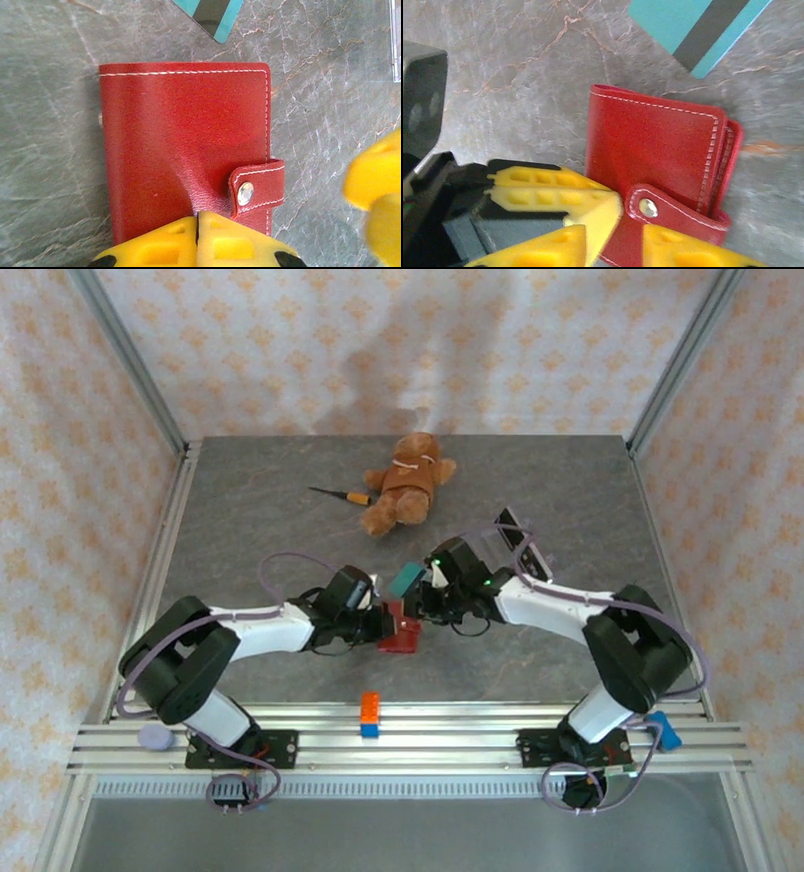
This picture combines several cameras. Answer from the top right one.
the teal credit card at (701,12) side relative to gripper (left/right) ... Right
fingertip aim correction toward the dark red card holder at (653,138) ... Right 17 mm and up 17 mm
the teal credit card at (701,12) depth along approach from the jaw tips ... 56 mm
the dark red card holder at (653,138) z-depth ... 124 mm
